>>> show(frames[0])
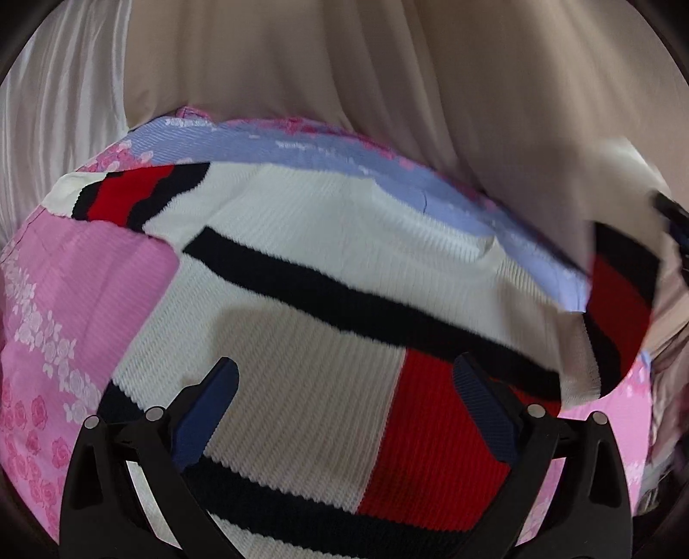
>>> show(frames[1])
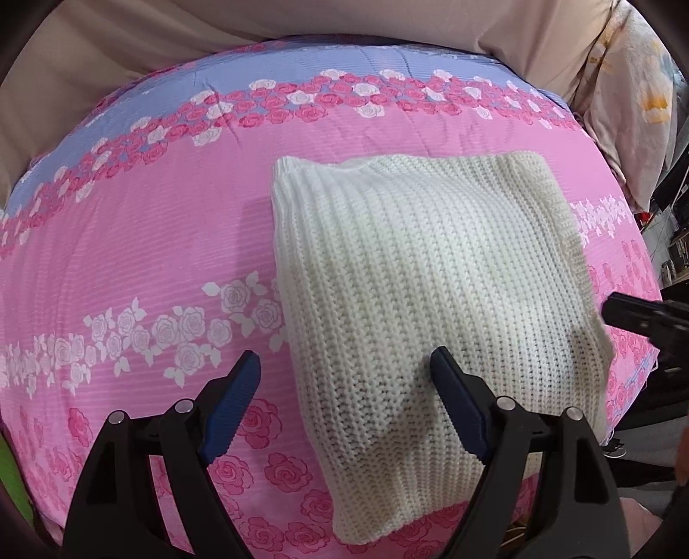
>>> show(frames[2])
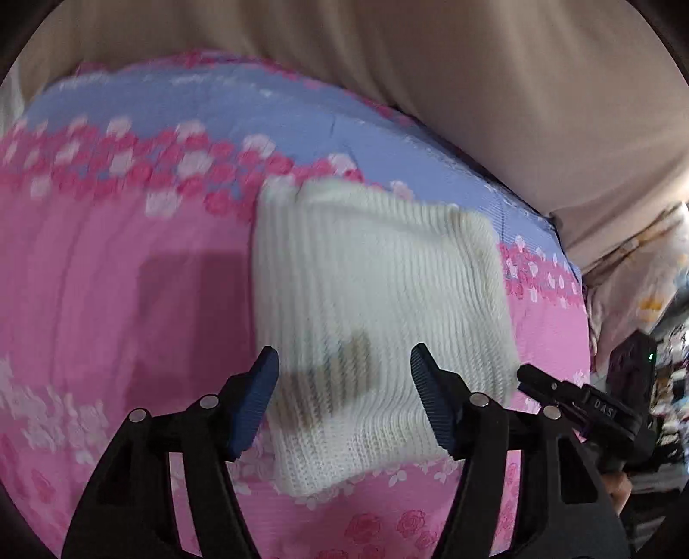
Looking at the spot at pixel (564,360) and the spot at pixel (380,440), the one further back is the spot at pixel (564,360).
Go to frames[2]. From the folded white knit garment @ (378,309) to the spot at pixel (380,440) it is 3.7 inches.
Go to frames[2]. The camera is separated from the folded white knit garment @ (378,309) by 6.9 inches.
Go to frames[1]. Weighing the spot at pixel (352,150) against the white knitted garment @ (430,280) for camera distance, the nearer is the white knitted garment @ (430,280).
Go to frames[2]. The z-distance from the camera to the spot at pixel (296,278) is 6.6 inches.
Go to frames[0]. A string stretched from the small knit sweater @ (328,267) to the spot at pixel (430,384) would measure 6.3 inches.
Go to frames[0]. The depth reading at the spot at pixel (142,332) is 7.4 inches.
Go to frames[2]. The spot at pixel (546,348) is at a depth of 14.4 inches.
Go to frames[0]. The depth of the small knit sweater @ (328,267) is 10.9 inches.
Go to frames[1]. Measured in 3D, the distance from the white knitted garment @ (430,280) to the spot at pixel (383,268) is 0.9 inches.
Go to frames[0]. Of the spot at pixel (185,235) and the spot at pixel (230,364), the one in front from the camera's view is the spot at pixel (230,364).
